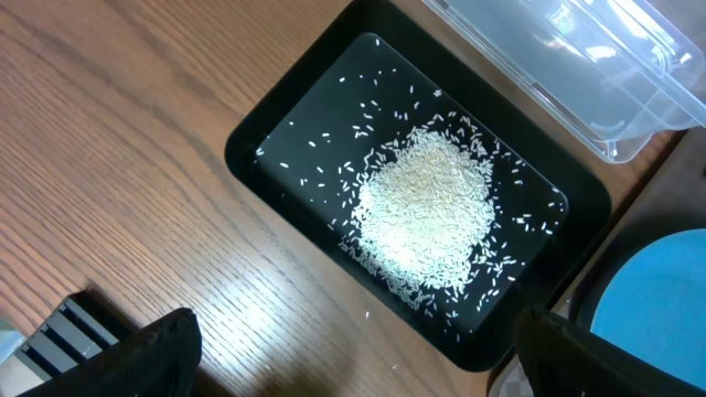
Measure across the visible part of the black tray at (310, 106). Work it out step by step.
Real span ~ 19.6 cm
Opposite edges: (347, 270), (498, 94)
Apparent span = sqrt((498 - 347)**2 + (270 - 94)**2) = 232 px
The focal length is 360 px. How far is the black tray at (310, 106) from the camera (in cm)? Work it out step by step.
Depth = focal length * real span / apparent span = 360 * 19.6 / 232 = 30.4 cm
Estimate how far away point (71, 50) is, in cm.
31.0
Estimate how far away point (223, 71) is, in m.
0.31
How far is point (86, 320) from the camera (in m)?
0.28
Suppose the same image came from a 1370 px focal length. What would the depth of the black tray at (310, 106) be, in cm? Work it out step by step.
Depth = focal length * real span / apparent span = 1370 * 19.6 / 232 = 115.7 cm
